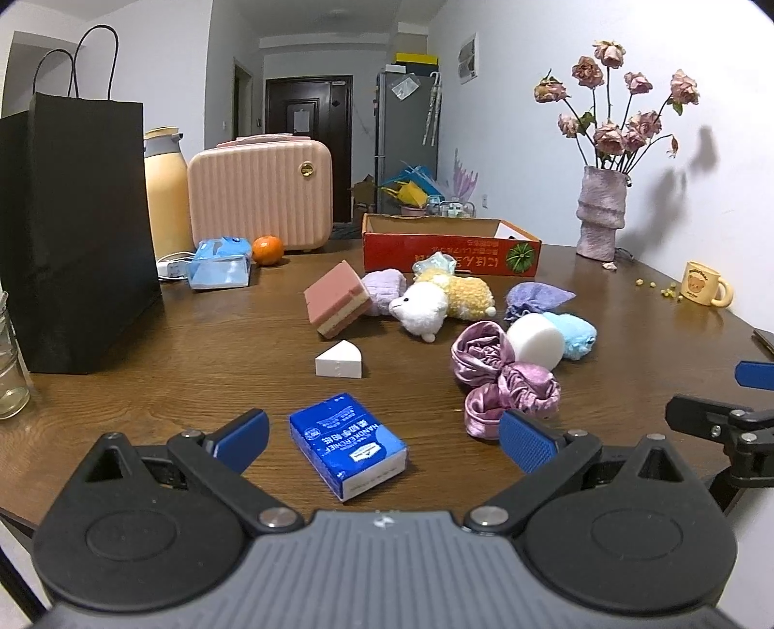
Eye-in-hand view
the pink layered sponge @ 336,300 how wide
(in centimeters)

7.2

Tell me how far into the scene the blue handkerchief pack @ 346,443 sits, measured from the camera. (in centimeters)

22.8

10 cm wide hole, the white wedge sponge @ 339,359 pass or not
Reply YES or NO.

YES

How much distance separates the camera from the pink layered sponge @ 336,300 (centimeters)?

39.0

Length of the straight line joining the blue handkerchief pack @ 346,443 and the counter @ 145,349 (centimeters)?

30.8

